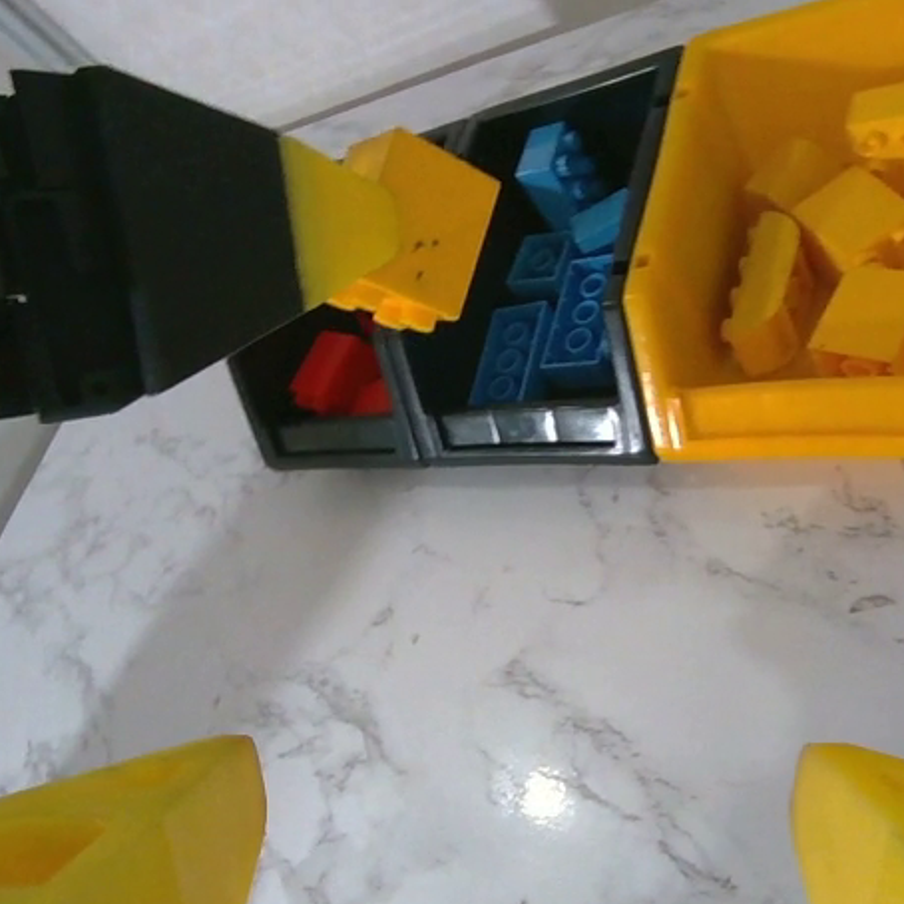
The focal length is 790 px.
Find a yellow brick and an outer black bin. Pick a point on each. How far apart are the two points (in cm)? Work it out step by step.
Yellow brick: at (773, 293), depth ~ 30.9 cm
Outer black bin: at (614, 108), depth ~ 36.9 cm
Difference across the image ~ 11.6 cm
Depth difference = 36.9 - 30.9 = 6.0 cm
Total distance = sqrt(difference across the image**2 + depth difference**2) = sqrt(11.6**2 + 6.0**2) = 13.1 cm
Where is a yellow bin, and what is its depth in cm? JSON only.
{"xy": [769, 82], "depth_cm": 33.0}
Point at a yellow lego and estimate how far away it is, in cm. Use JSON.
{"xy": [879, 323], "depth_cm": 28.1}
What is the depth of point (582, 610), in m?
0.332
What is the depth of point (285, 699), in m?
0.398
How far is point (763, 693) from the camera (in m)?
0.277
